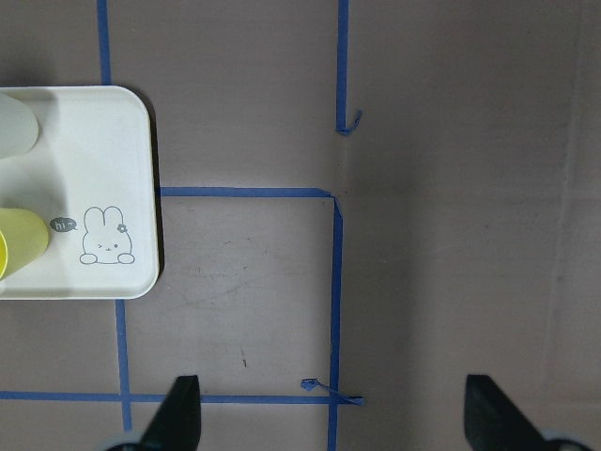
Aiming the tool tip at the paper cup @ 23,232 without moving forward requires twenty-eight centimetres to the left and two centimetres up.
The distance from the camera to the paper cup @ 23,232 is forty-two centimetres.
